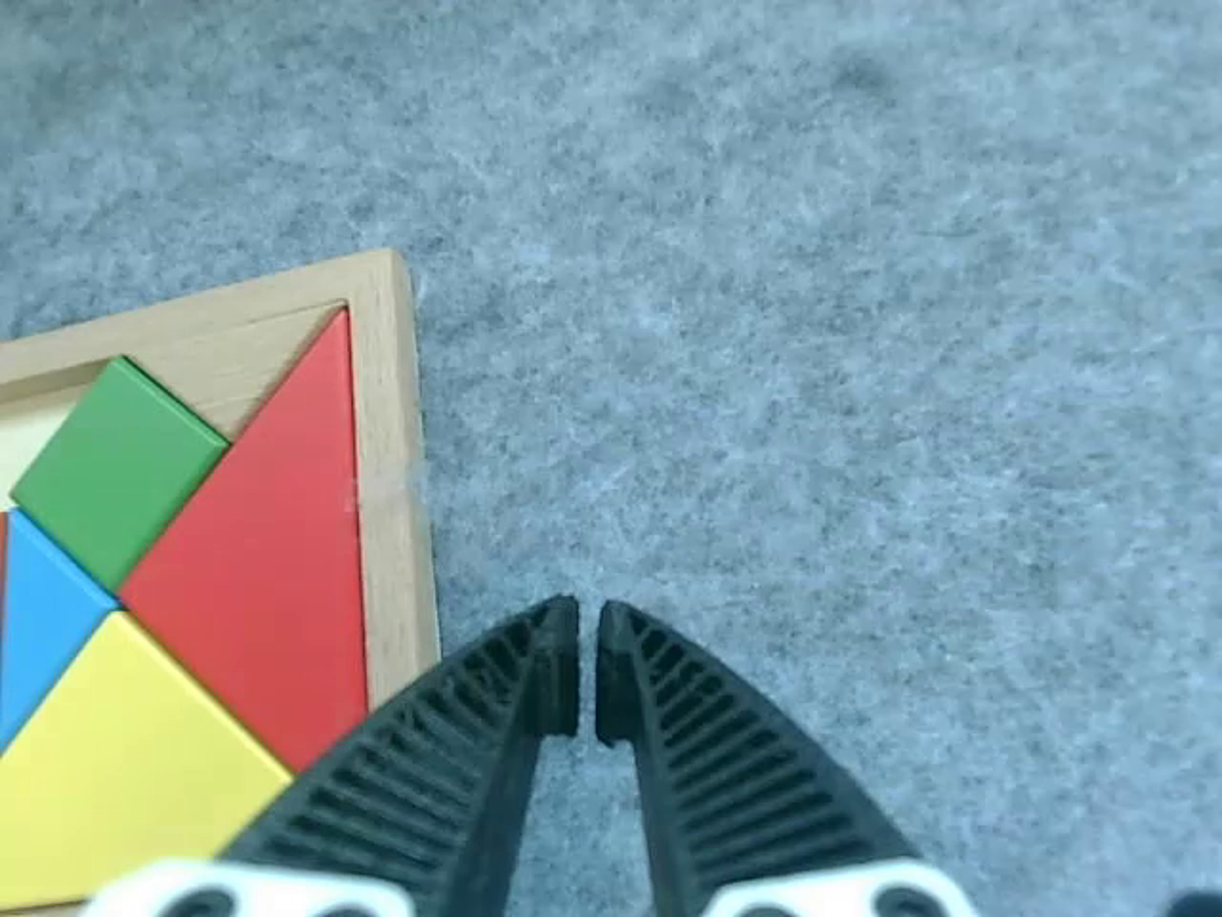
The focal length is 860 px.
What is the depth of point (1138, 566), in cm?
13.7
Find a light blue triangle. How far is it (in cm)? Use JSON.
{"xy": [58, 606], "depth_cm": 16.4}
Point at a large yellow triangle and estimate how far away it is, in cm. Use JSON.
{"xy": [128, 772], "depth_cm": 15.3}
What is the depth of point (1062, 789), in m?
0.13
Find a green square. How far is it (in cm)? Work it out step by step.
Location: (128, 453)
Edges: (60, 544), (172, 400)
Size in pixels = √((172 - 60)² + (544 - 400)²) = 182 px
Physical size ≈ 3.5 cm
Depth = focal length · physical size / size in pixels = 860 · 3.5 / 182 = 16.5 cm
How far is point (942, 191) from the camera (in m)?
0.16
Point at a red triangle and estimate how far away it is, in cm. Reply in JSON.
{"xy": [249, 587], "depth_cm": 15.8}
